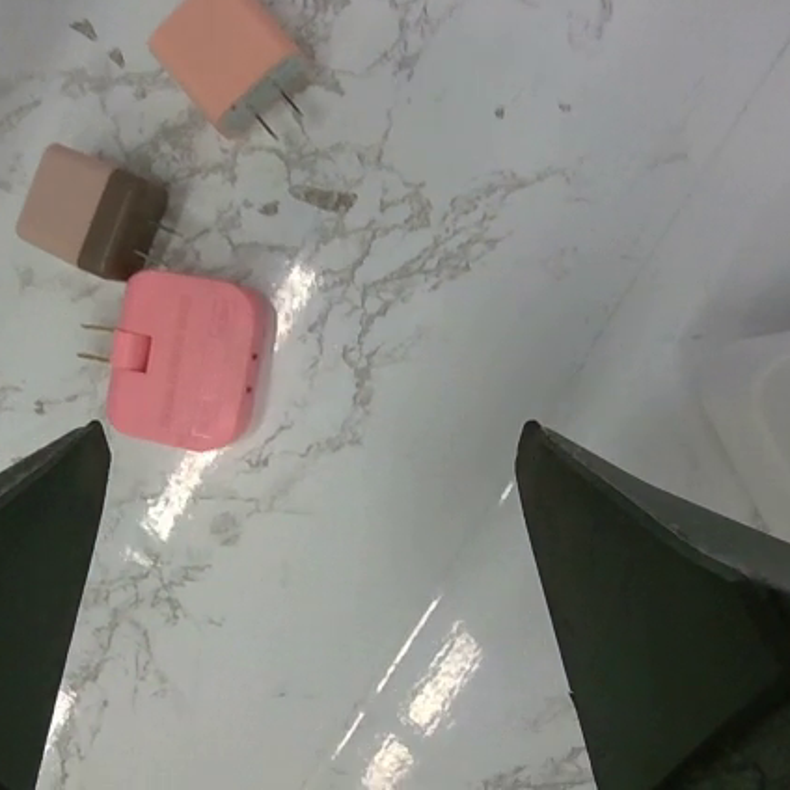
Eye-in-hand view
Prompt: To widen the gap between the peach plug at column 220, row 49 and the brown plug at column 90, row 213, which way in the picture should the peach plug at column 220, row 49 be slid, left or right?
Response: right

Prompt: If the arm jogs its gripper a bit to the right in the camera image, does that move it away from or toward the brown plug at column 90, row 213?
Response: away from

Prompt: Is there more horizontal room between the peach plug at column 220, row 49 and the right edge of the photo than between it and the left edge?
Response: yes

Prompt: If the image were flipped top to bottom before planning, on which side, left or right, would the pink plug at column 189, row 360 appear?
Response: left

